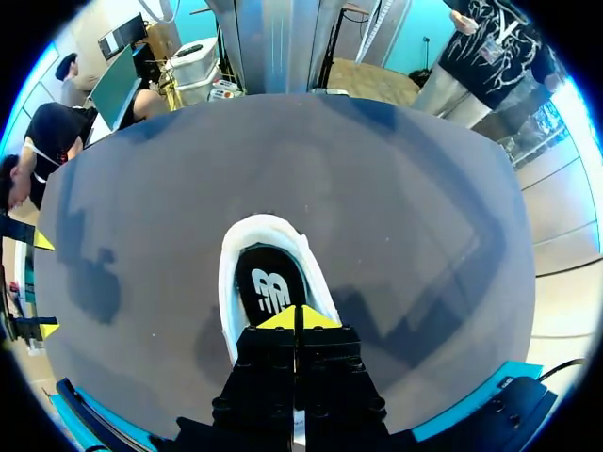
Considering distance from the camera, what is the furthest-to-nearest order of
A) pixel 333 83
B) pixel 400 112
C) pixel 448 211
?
pixel 333 83
pixel 400 112
pixel 448 211

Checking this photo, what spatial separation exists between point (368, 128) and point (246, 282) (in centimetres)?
31.0

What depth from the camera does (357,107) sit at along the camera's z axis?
311 mm

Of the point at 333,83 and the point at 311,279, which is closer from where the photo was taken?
the point at 311,279

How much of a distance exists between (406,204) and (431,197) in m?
0.060

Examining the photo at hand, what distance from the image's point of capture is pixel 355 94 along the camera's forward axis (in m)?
1.348

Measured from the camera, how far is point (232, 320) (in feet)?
0.440

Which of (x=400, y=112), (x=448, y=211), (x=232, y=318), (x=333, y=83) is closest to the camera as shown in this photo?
(x=232, y=318)

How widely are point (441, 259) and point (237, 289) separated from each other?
28.9cm

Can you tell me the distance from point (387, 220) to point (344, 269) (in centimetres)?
9.4

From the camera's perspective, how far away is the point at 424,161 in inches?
11.58

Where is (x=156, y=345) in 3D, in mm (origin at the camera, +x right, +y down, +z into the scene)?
(-202, 162, 192)

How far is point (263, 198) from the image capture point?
0.833ft

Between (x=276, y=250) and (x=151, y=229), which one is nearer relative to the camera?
(x=276, y=250)

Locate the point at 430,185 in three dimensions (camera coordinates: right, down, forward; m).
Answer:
(0.223, -0.078, 0.282)

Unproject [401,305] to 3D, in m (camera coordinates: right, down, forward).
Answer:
(0.138, 0.102, 0.232)

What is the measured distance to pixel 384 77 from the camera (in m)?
1.499

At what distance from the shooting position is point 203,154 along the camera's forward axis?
0.265 m

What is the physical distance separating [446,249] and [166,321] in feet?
1.405

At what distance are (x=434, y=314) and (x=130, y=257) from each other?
0.467 metres

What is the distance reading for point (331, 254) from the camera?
24.3cm

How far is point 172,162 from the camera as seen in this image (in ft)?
0.850

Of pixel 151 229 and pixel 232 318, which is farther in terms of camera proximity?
pixel 151 229
